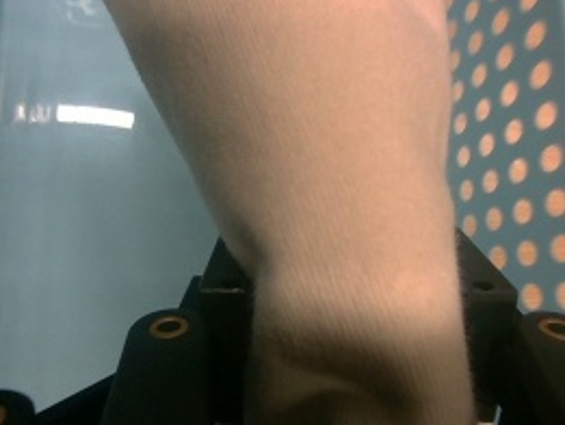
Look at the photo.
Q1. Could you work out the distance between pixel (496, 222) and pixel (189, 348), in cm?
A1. about 15.3 centimeters

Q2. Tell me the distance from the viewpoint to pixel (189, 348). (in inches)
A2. about 2.7 inches

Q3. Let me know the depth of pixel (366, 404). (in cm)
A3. about 6.5 centimeters

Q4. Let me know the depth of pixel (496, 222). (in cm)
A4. about 18.4 centimeters

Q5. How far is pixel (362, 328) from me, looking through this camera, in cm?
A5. about 6.3 centimeters

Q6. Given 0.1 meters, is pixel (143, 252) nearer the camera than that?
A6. no

